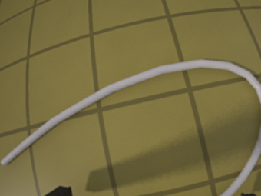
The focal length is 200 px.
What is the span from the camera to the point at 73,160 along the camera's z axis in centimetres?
12.4

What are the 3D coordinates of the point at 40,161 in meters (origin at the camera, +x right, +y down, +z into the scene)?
(-0.066, 0.044, 0.128)

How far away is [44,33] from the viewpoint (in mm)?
157

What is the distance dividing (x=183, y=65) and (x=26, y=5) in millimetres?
171

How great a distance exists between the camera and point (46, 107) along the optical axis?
0.138 metres

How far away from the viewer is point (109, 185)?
116 millimetres

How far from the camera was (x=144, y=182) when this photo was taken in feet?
0.369

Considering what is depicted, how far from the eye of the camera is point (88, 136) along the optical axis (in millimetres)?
126

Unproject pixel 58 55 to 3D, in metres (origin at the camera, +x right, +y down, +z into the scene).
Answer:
(-0.058, -0.033, 0.148)

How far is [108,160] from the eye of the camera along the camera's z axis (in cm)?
12.0

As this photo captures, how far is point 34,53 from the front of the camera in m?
0.154

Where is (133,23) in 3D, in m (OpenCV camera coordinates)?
(0.001, -0.056, 0.143)

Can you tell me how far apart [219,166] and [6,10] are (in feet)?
0.832

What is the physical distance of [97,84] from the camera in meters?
0.134
